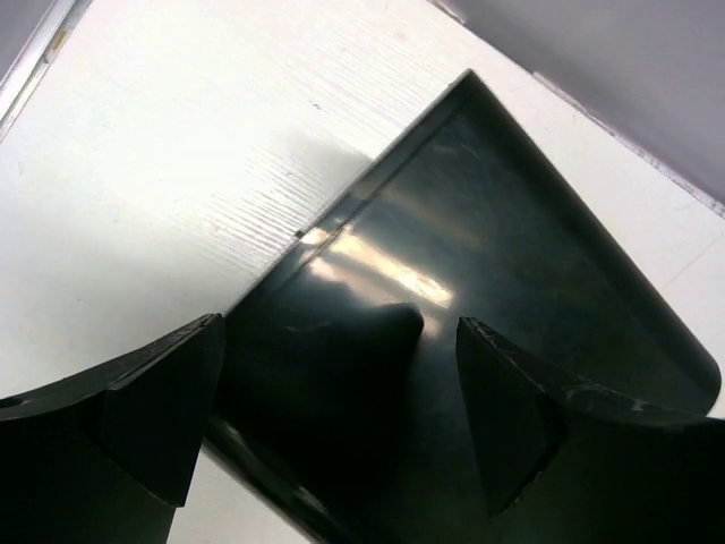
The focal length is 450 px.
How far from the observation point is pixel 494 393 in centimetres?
10.8

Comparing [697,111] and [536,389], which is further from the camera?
[697,111]

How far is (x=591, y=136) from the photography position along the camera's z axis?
1.310 feet

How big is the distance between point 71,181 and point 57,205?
0.02m

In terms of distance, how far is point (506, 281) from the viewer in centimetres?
17.5

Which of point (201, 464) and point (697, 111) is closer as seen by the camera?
point (201, 464)

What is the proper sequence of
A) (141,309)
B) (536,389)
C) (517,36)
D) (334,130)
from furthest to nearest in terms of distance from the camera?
(517,36) > (334,130) > (141,309) > (536,389)

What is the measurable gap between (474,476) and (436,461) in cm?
1.8

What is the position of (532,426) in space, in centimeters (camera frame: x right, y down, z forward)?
(3.4, 2.9, 8.5)

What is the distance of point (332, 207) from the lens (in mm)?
162

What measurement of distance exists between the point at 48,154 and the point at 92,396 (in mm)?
299

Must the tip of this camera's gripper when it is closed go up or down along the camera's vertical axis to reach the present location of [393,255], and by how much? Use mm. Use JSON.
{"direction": "up", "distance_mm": 24}

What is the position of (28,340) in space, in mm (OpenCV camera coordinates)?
(-224, 44, 303)

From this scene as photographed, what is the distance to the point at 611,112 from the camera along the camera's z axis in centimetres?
40.4

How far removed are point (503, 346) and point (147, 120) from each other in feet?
1.01

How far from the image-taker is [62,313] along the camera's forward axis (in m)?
0.31

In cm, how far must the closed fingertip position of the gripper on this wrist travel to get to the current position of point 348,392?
2.9

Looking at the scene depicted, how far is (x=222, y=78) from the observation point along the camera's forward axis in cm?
32.9

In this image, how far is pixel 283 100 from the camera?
0.34 m

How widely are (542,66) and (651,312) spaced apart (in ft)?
0.94

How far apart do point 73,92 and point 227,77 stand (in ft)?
0.35

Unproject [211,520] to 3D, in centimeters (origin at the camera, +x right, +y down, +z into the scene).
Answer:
(-10.7, 18.3, 33.0)

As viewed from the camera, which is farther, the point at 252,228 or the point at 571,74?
the point at 571,74

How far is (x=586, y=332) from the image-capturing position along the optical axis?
0.18 metres

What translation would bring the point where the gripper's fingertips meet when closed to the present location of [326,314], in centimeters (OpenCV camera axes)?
(-0.4, -0.3, 1.1)

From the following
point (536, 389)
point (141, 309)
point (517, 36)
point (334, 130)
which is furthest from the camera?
point (517, 36)

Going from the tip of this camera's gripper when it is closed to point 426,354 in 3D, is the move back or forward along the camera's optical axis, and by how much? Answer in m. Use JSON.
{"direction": "forward", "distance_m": 0.019}
